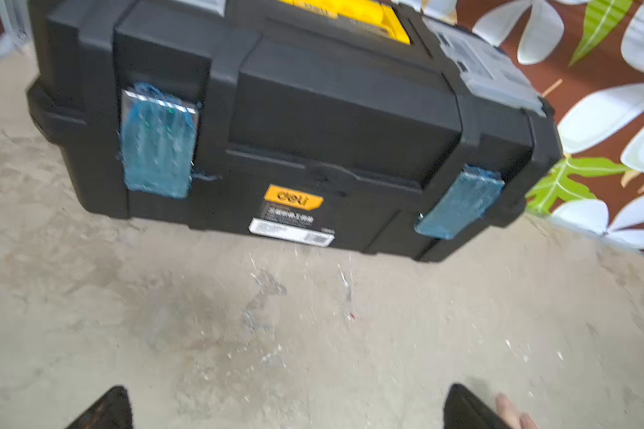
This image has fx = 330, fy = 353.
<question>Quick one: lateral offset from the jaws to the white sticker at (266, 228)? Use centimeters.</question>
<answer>Left: 2.4 centimeters.</answer>
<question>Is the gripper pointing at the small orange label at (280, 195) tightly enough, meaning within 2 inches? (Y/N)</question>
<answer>Y.</answer>
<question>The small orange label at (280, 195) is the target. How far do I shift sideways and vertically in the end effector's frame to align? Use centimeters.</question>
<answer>Left: 0.9 centimeters, then down: 2.5 centimeters.</answer>
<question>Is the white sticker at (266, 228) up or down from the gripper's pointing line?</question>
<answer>Down.</answer>
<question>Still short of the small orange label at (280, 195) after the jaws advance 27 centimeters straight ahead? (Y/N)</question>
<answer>N.</answer>
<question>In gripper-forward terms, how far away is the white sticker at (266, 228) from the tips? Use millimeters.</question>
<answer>221 millimeters.</answer>
